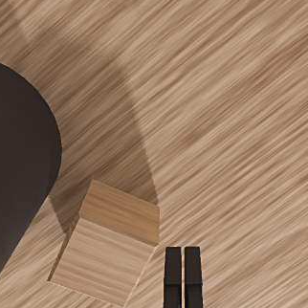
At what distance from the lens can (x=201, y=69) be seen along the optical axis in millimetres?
176

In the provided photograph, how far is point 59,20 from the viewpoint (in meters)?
0.17

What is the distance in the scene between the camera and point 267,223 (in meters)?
0.20

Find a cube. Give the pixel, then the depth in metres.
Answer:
(107, 245), 0.167 metres

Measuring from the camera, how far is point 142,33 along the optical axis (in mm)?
171

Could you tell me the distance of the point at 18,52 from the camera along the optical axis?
0.18 meters

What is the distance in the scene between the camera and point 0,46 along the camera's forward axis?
17.5 centimetres

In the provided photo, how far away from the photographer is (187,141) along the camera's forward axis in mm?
188

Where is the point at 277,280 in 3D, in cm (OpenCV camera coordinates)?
(6.6, 6.7, 21.4)

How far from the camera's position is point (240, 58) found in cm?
17.4

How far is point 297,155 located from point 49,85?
11.9 centimetres

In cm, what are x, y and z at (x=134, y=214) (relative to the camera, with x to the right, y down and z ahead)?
(-0.8, 2.6, 18.1)
